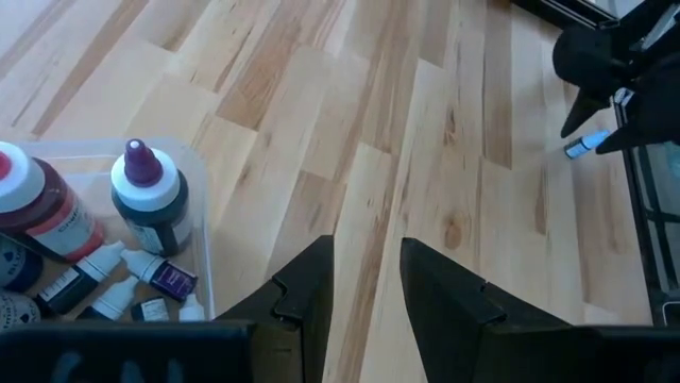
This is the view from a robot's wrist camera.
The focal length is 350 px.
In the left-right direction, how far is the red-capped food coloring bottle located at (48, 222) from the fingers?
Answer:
It's 14.9 cm to the left.
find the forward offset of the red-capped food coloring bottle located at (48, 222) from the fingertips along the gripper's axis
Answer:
4.9 cm forward.
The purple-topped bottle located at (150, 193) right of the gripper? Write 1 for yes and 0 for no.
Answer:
0
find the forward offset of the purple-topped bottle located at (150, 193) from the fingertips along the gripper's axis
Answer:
The purple-topped bottle located at (150, 193): 5.2 cm.
